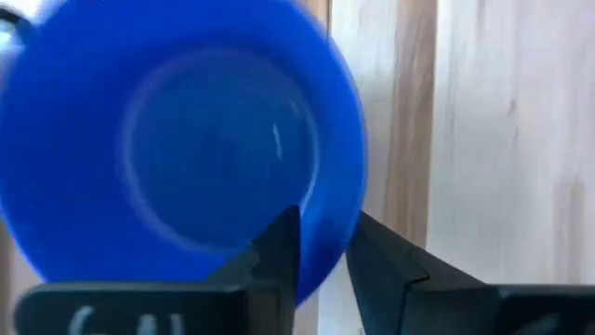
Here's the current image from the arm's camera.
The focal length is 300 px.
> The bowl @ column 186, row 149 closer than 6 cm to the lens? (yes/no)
No
